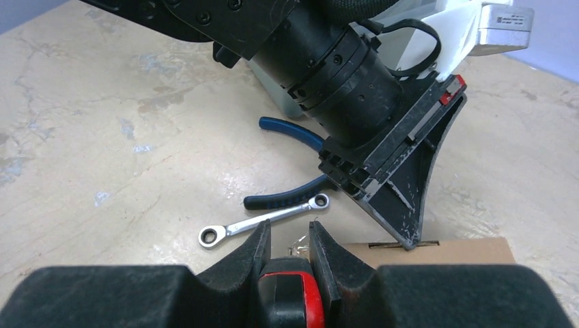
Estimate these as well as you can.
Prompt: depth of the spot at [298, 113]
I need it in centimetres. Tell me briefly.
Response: The spot at [298, 113] sits about 36.6cm away.

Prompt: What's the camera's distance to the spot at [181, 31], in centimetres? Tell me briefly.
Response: Depth: 12.7cm.

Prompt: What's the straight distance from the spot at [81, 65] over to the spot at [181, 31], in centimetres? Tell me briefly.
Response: I get 38.8cm.

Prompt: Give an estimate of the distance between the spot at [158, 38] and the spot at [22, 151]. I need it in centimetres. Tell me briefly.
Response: I'd say 23.5cm.

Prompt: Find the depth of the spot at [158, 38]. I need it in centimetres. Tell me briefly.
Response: The depth is 44.8cm.

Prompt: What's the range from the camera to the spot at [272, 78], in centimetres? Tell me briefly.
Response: That's 18.2cm.

